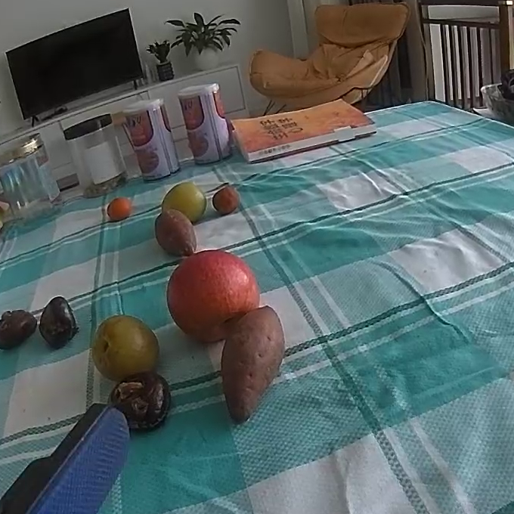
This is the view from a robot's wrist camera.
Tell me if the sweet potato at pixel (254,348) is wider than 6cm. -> Nope.
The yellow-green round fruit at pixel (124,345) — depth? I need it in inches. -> 11.6in.
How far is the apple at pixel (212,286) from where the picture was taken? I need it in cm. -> 31.3cm.
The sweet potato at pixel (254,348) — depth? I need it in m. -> 0.285m.
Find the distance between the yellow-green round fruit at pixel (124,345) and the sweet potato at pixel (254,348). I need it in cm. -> 9.3cm.
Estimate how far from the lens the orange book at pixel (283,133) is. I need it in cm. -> 69.9cm.
